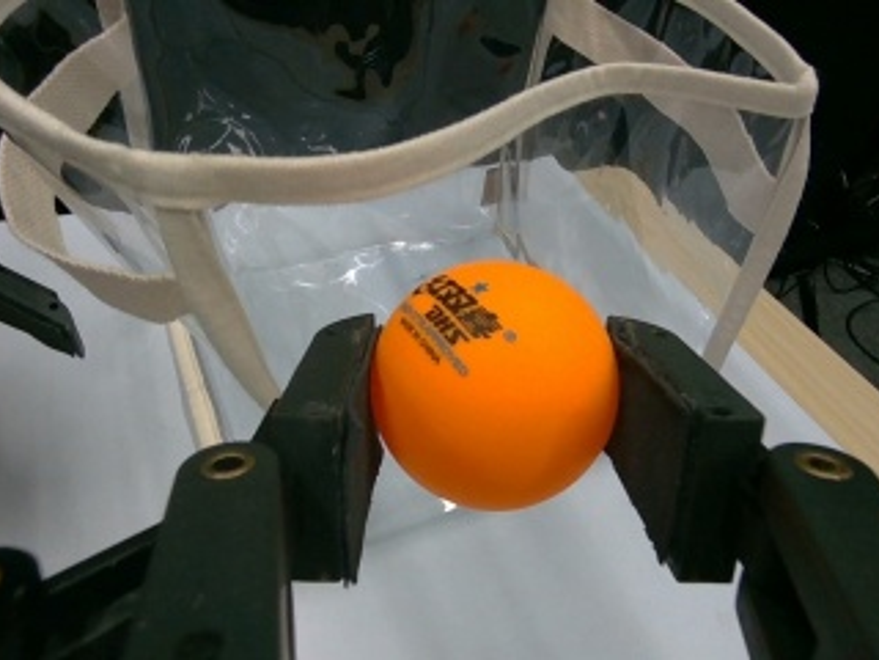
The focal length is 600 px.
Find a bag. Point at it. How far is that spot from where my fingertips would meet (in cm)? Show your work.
Where the fingertips would meet: at (487, 375), depth ≈ 11.2 cm
Bag: at (363, 174), depth ≈ 12.5 cm
Ahead = object depth - fingertip depth = 12.5 - 11.2 = 1.3 cm
Right of the fingertips ≈ -2.5 cm
Down from the fingertips ≈ -4.1 cm
Distance = sqrt(ahead^2 + right^2 + down^2) = sqrt(1.3^2 + (-2.5)^2 + (-4.1)^2) = 5.0 cm
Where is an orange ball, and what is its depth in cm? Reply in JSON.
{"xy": [495, 378], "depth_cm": 8.4}
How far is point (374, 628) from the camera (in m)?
0.248
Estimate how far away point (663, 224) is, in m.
0.497
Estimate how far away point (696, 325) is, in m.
0.409
